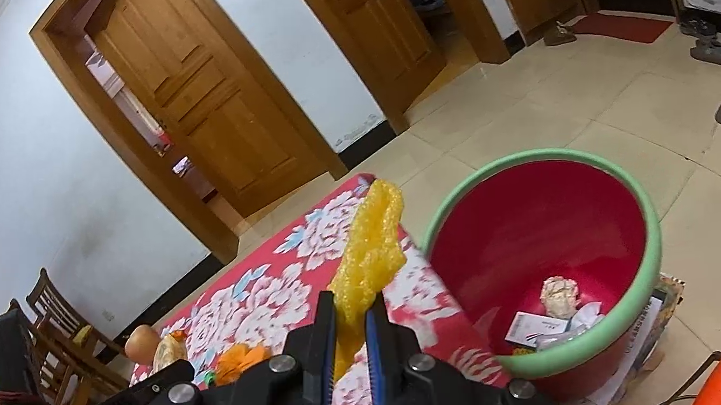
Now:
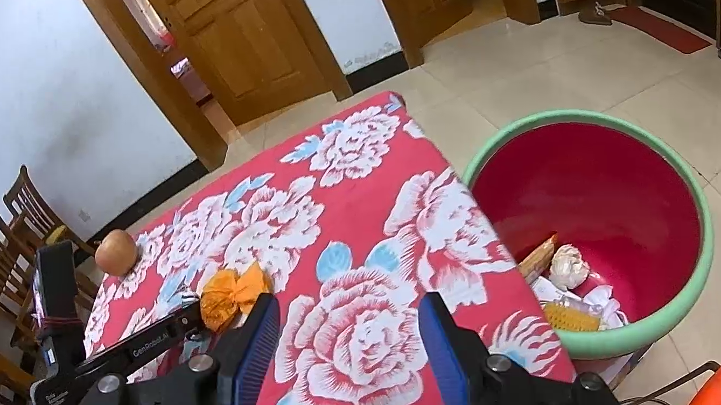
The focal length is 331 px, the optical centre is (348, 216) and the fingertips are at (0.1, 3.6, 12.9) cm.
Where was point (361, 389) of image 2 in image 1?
out of view
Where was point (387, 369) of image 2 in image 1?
out of view
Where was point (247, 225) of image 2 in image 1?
[252, 310]
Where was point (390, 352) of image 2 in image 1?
[363, 395]
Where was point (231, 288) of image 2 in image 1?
[240, 360]
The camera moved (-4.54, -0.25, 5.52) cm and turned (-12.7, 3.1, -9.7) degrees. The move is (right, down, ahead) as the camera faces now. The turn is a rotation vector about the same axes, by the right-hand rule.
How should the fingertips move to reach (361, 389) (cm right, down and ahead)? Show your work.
Same point in image 1: out of view, so can't triangulate
Estimated depth ~ 18.1 cm
Right of the camera ~ 0.8 cm
Down from the camera ~ 10.5 cm
Offset = (right, down, depth) - fingertips = (0.8, 10.5, 18.1) - (0.1, 3.6, 12.9) = (0.7, 6.9, 5.2) cm
Between the fingers? no
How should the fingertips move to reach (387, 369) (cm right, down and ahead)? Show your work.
Same point in image 1: out of view, so can't triangulate
Estimated depth ~ 18.4 cm
Right of the camera ~ 2.4 cm
Down from the camera ~ 9.3 cm
Offset = (right, down, depth) - fingertips = (2.4, 9.3, 18.4) - (0.1, 3.6, 12.9) = (2.3, 5.7, 5.5) cm
Between the fingers? no
